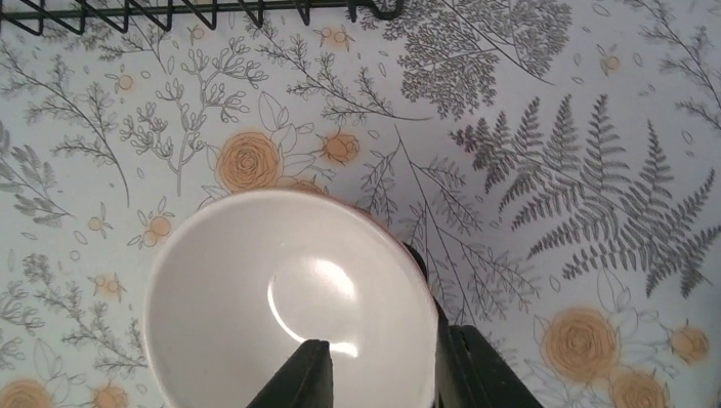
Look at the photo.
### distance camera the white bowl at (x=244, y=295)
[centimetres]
I'd estimate 21.1cm.

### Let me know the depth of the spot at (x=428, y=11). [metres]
About 0.260m from the camera.

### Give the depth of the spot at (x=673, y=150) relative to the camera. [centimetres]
Roughly 23.9cm.

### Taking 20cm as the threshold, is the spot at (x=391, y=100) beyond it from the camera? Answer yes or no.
Yes

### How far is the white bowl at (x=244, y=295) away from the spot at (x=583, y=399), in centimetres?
About 18.9cm.

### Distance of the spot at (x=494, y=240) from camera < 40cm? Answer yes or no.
Yes

